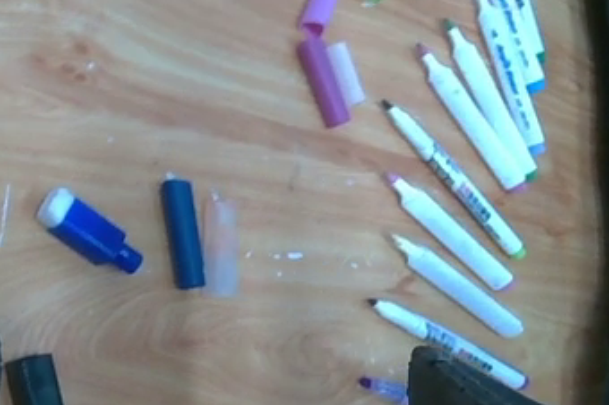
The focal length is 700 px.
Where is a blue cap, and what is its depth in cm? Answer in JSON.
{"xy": [90, 232], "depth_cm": 24.0}
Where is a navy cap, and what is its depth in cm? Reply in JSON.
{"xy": [185, 232], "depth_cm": 26.6}
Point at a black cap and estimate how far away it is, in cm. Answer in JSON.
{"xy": [36, 402], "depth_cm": 22.1}
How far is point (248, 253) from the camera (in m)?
0.295
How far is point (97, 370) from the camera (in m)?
0.247
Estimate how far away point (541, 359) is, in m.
0.420
